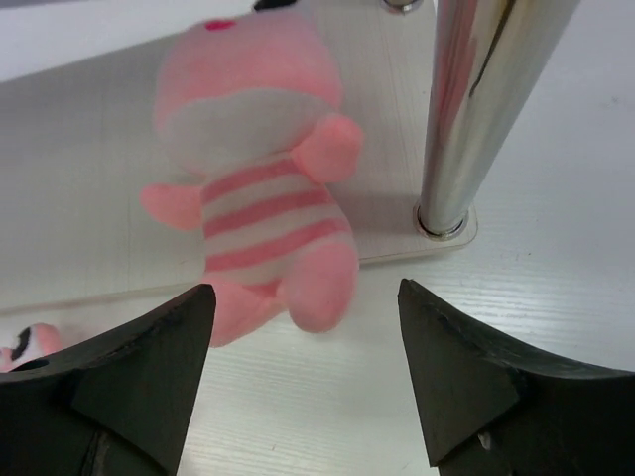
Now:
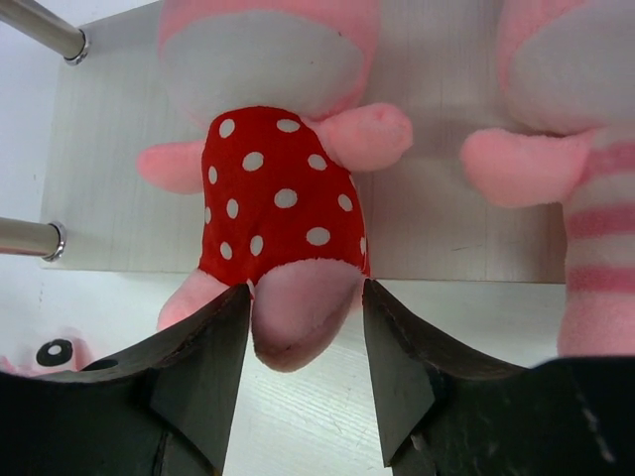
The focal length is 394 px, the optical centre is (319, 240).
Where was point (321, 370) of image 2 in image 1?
hidden
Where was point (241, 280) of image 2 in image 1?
moved
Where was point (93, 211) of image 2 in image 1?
out of view
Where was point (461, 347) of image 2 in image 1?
on the gripper
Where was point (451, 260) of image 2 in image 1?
[173, 272]
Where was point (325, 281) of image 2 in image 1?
moved
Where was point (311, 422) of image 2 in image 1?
hidden
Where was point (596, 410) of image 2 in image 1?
on the gripper
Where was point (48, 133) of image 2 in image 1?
out of view
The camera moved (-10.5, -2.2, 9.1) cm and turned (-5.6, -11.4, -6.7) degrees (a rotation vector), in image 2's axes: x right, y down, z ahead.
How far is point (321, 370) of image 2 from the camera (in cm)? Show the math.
Match in image 1: hidden, so can't triangulate
Depth ≈ 26.7 cm
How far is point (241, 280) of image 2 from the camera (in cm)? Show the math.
Match in image 1: it moved, so can't triangulate
Depth ≈ 15.4 cm
